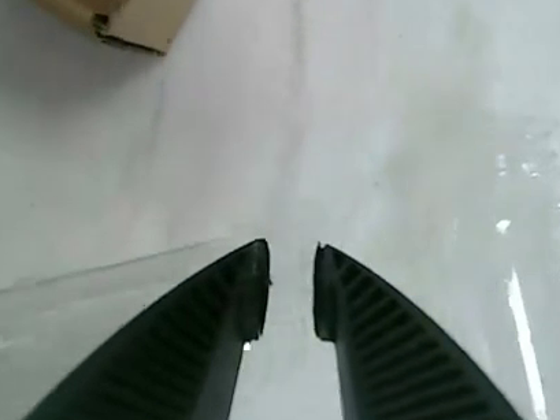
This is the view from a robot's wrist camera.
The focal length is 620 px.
So how far away from us is point x=107, y=283 in this picture in millimeters? Digits only. Answer: 193
how far point x=99, y=307 from point x=322, y=375
Give it in millimeters. Digits only. Answer: 72
Estimate the distance between the camera and point x=99, y=307. Give it in millimeters. Digits only. Answer: 195
At what distance from the camera does point x=263, y=210 appear in millimeters? Digits only. Answer: 184
Give me the depth of point x=286, y=152. Give it in millimeters. Digits only. Answer: 181
At what distance from the camera does point x=173, y=334 appear in millimeters? Digits only. Answer: 108
